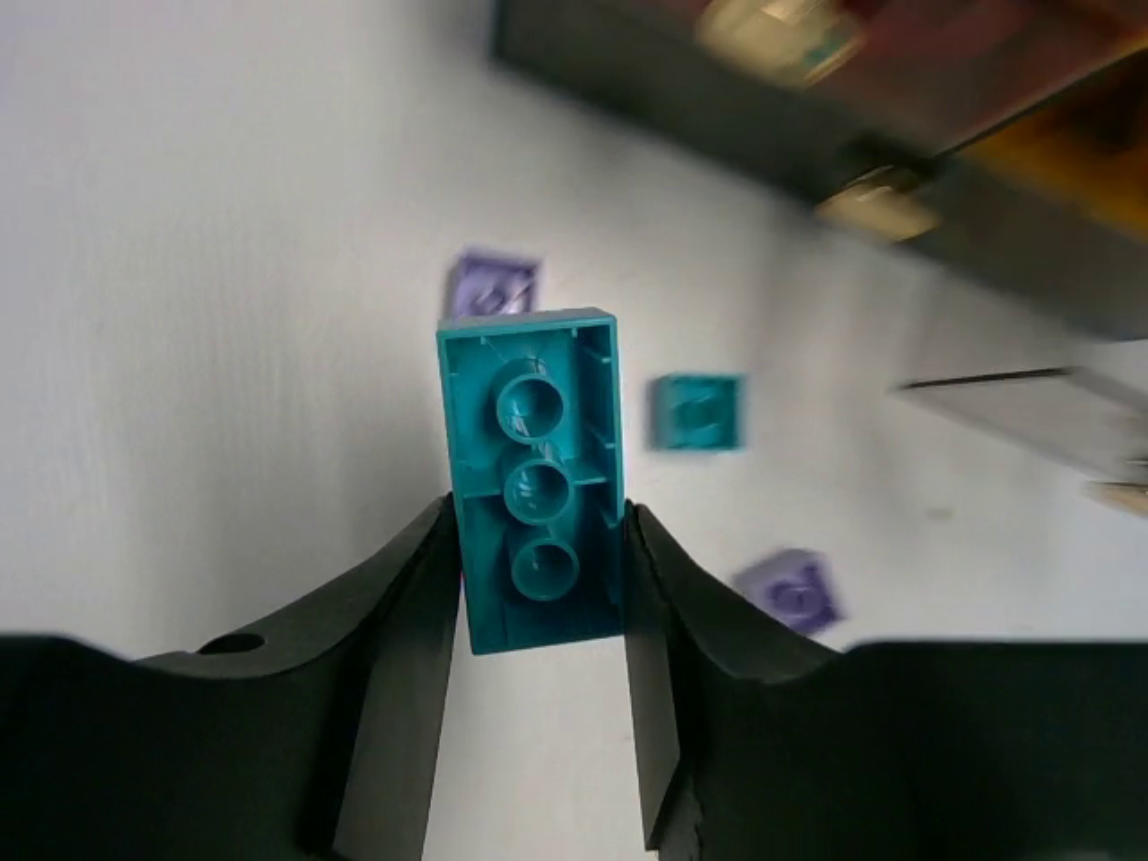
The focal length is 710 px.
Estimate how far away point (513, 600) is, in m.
0.139
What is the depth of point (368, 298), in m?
0.276
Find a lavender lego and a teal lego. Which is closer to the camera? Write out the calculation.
Lavender lego: at (492, 282), depth ≈ 26.8 cm
Teal lego: at (531, 404), depth ≈ 13.1 cm
Depths: 13.1 < 26.8
Closer: teal lego
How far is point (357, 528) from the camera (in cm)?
27.6
